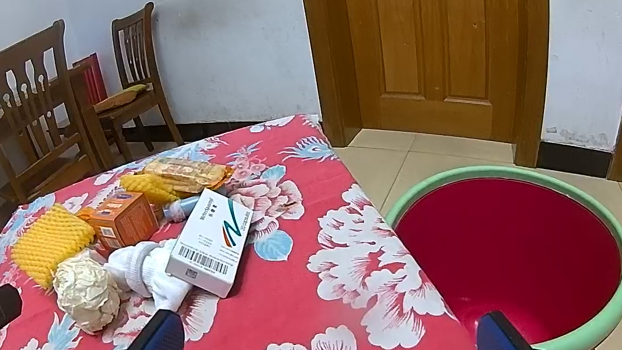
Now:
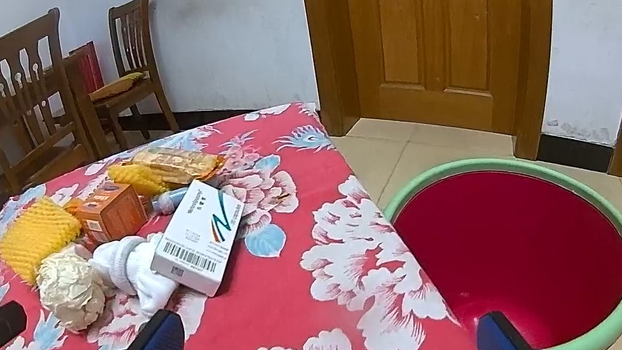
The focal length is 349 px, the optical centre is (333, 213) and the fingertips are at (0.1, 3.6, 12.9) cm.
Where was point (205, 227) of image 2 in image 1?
[217, 232]
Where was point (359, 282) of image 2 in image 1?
[362, 283]
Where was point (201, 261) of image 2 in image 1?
[213, 264]
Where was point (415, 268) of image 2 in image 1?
[415, 269]
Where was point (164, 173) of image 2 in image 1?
[175, 183]
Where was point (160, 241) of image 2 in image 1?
[175, 246]
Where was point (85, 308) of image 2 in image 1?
[101, 309]
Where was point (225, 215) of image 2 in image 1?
[236, 222]
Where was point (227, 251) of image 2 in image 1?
[238, 255]
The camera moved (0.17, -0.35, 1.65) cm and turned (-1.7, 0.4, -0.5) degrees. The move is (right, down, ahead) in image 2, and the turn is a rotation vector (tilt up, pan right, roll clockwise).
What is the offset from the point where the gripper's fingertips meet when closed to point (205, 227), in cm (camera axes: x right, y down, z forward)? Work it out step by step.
Match in image 1: (217, 232)
Lens distortion: small
With the camera's turn undone = (217, 232) rotated by (1.7, -0.4, 0.5) degrees = (214, 221)
Shift in x = 214 − 205 = 9 px, too small to triangulate
Depth by eye ≈ 24.2 cm
Right of the camera ≈ -9.3 cm
Down from the camera ≈ 1.1 cm
Offset = (right, down, depth) − fingertips = (-9.3, 1.1, 24.2) − (0.1, 3.6, 12.9) = (-9.4, -2.5, 11.3) cm
Would closing now pinch that exact spot? no
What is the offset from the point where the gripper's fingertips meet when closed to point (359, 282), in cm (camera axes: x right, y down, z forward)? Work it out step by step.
Match in image 1: (362, 283)
Lens distortion: small
With the camera's turn undone = (362, 283) rotated by (1.7, -0.4, 0.5) degrees = (359, 272)
Shift in y = 272 − 282 = -10 px
Pixels from centre = 272 − 213 = 59 px
Depth = (focal length × move down − pixels from centre × move ahead) ÷ shift = (349 × (-0.35) − 59 × 1.65) ÷ (-10) = (-122.15 − 97.35) ÷ (-10) = -219.5 ÷ (-10) = 21.9 cm
Right of the camera ≈ 1.7 cm
Down from the camera ≈ 4.5 cm
Offset = (right, down, depth) − fingertips = (1.7, 4.5, 21.9) − (0.1, 3.6, 12.9) = (1.6, 0.9, 9.0) cm
Would closing now pinch that exact spot? no
